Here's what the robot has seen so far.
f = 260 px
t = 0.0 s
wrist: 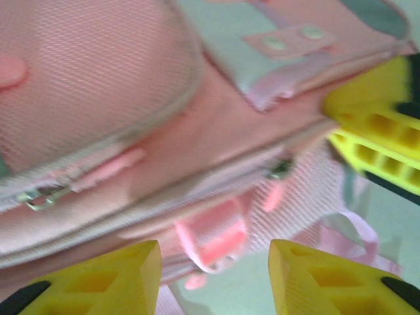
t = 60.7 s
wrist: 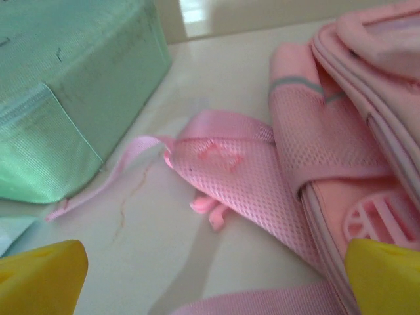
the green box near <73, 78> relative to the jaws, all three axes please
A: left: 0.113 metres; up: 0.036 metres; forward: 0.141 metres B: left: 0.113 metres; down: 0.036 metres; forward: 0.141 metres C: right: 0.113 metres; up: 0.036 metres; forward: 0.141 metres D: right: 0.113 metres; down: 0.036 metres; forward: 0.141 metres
A

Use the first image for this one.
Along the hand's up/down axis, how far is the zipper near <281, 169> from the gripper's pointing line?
up: 0.015 metres

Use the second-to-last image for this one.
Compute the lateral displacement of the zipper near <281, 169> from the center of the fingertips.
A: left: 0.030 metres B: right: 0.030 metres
B

